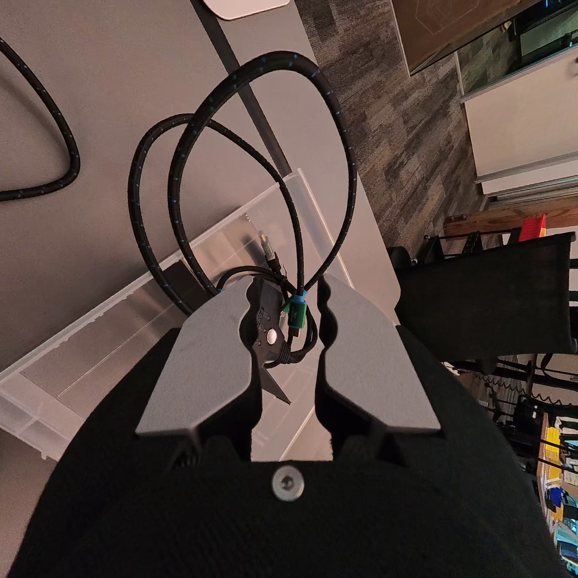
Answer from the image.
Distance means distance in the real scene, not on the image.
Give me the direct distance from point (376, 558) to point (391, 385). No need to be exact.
about 4 cm
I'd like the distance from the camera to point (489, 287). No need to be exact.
about 69 cm
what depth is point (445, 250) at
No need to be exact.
about 277 cm
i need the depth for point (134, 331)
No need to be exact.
about 26 cm
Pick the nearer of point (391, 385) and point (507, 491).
point (507, 491)
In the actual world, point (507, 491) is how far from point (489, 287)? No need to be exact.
about 80 cm
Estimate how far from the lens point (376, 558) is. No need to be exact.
about 4 cm
